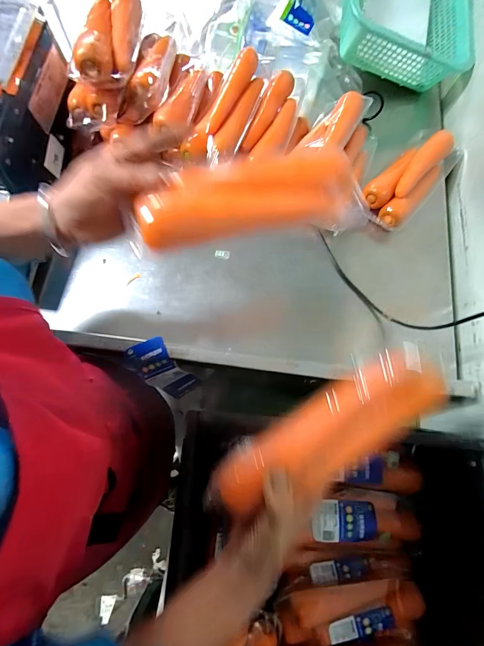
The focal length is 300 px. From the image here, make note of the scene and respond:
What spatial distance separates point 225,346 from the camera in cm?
47.6

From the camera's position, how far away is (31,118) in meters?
0.482

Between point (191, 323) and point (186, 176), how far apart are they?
0.891 feet

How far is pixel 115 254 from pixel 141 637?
500 mm

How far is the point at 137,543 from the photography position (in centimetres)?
108.9

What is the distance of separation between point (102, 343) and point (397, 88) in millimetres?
759

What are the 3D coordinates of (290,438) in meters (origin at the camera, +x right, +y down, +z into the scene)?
(0.041, 0.097, 0.252)

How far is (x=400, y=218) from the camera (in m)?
0.515

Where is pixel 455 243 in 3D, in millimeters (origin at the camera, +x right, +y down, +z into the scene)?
(377, -140, 529)

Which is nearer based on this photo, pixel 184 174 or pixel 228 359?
pixel 184 174

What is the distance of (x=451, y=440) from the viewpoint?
0.382 metres

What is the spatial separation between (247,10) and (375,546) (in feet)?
3.403

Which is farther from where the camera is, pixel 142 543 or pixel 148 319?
pixel 142 543

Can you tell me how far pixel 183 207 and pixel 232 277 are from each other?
269mm

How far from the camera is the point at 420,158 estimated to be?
52.9 centimetres

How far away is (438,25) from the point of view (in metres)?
0.654

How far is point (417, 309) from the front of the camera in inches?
20.38

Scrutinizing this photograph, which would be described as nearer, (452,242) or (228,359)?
(228,359)

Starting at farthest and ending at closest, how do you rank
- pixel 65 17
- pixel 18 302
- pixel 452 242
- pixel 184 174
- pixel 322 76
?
pixel 65 17 > pixel 322 76 > pixel 452 242 > pixel 184 174 > pixel 18 302

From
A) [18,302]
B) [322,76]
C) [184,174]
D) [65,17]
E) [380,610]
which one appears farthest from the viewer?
[65,17]

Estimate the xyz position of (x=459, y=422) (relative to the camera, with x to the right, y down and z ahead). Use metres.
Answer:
(0.336, 0.155, 0.464)

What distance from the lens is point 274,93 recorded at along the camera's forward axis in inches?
21.01

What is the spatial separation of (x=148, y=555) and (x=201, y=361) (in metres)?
1.005
